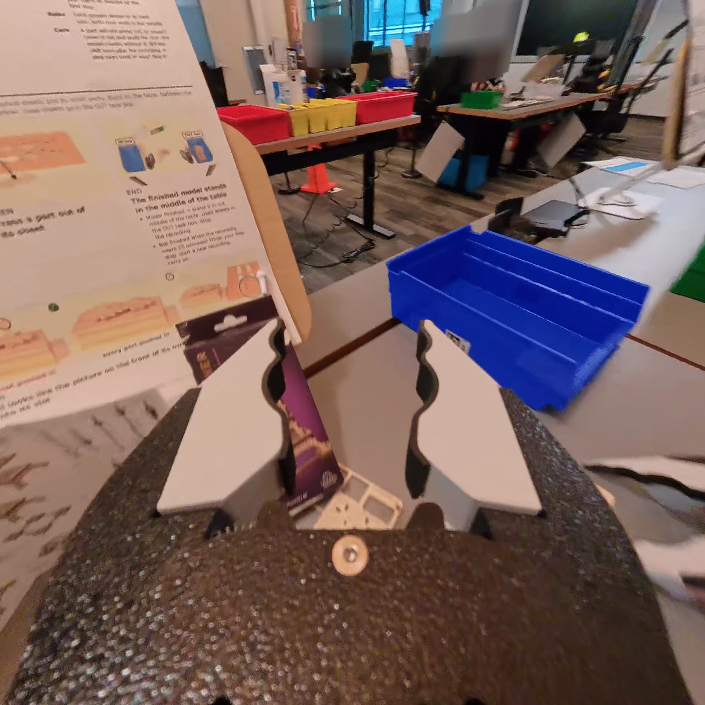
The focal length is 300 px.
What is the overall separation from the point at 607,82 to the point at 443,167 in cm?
165.1

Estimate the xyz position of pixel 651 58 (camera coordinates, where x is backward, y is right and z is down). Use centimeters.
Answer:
(-348.9, 352.8, -346.3)

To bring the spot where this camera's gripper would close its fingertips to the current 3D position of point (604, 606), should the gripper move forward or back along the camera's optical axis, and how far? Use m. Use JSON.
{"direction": "back", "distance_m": 0.105}

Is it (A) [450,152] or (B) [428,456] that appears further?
(A) [450,152]

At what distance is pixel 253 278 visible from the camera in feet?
1.001

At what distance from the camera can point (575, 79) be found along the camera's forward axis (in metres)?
3.197

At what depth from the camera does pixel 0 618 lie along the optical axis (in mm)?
243

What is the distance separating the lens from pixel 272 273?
313mm

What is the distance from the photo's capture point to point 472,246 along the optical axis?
0.546 metres

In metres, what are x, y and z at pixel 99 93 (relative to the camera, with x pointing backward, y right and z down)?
(-0.228, -0.195, -0.200)

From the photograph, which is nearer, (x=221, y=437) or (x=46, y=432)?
(x=221, y=437)

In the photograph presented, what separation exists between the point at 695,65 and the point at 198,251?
1.048 m

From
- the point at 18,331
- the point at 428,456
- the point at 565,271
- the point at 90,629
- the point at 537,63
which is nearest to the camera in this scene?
the point at 90,629

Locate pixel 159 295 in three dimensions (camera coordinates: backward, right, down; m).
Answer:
(-0.270, -0.176, -0.052)

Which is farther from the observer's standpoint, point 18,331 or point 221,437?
point 18,331

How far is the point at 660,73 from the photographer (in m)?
4.152

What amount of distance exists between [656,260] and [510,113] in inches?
101.15

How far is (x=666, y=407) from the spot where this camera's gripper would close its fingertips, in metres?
0.460

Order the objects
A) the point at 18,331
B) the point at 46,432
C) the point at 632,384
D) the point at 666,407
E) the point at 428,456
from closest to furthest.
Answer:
the point at 428,456, the point at 46,432, the point at 18,331, the point at 666,407, the point at 632,384

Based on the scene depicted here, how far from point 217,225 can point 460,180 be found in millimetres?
3327

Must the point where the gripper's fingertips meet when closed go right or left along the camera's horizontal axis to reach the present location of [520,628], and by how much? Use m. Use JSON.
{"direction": "right", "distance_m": 0.024}

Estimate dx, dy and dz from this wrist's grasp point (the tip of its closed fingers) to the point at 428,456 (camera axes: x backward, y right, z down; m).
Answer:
(0.081, 0.018, 0.039)

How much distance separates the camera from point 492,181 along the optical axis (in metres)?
3.290

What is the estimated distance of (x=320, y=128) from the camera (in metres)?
1.525

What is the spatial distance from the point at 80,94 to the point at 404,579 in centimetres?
36.1

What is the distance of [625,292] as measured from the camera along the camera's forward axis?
0.407 metres

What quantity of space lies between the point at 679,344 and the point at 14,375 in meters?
0.795
